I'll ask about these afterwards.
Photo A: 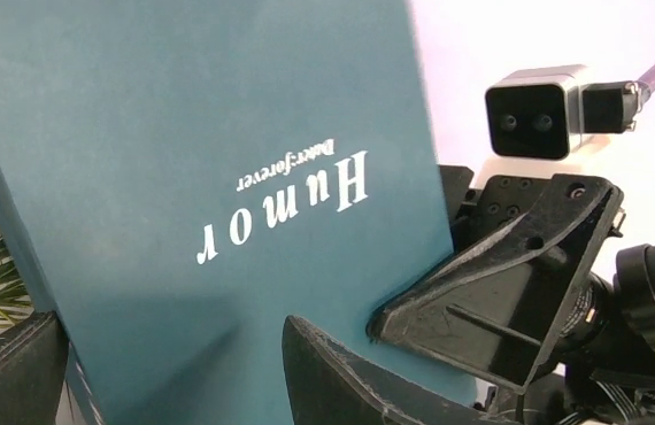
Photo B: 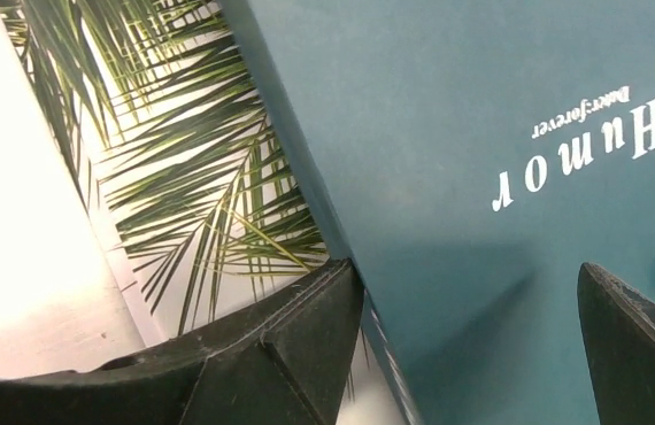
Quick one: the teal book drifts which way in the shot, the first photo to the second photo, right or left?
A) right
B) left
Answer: A) right
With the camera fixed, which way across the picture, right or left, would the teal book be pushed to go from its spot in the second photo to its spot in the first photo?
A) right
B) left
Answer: B) left
